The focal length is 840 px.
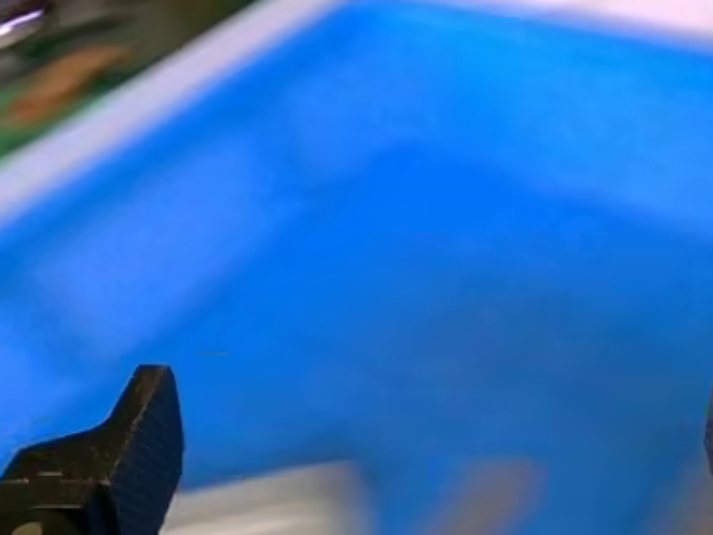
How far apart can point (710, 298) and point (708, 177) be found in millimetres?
46

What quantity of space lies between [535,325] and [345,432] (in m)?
0.08

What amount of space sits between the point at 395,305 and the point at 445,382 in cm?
4.6

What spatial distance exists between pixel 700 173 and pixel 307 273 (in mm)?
158

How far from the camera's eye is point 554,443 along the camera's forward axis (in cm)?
26.1

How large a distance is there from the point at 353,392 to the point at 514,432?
2.40 inches

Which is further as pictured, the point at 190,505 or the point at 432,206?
the point at 432,206

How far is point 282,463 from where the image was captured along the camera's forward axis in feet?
0.92

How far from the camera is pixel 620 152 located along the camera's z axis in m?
0.33

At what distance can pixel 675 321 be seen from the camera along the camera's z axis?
0.29 metres

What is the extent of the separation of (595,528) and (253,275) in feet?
0.59

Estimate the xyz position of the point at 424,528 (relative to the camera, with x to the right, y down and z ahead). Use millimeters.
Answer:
(21, 80, 248)

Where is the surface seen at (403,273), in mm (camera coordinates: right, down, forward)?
(19, 3, 338)

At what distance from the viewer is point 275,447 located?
0.29m

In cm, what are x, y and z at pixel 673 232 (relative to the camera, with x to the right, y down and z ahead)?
(12.3, -1.3, 32.2)

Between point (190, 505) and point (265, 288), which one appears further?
point (265, 288)

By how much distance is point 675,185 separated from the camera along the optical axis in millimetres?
316

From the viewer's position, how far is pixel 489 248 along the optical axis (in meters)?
0.34

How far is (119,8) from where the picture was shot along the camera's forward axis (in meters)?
2.76

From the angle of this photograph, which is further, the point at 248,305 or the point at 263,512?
the point at 248,305

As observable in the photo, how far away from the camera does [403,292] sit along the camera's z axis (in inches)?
13.01
